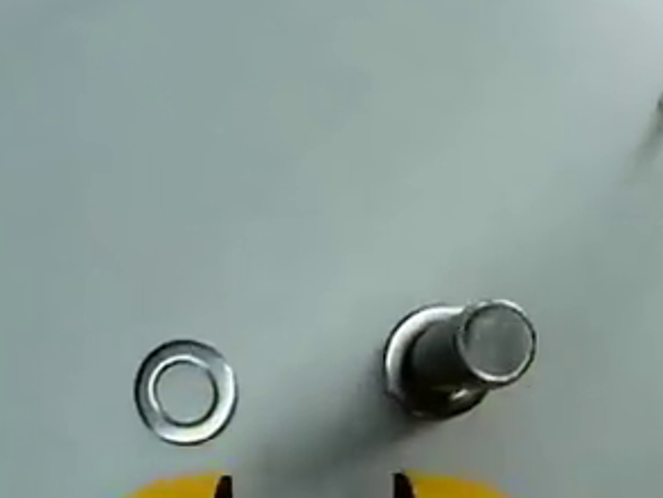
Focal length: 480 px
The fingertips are 29 mm off the work surface.
